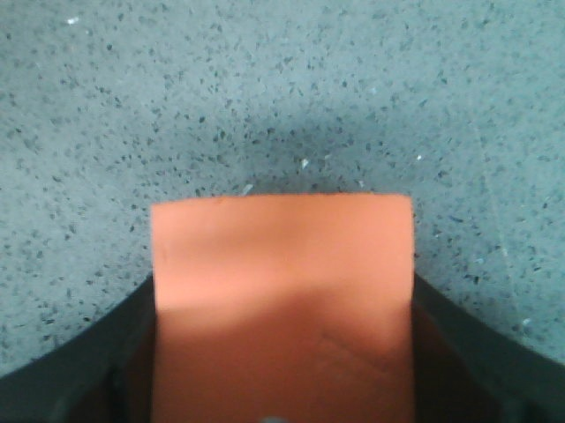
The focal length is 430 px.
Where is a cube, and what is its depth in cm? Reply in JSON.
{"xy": [282, 265], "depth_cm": 9.0}
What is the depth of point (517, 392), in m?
0.063
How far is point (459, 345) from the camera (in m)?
0.077
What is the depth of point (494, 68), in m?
0.183
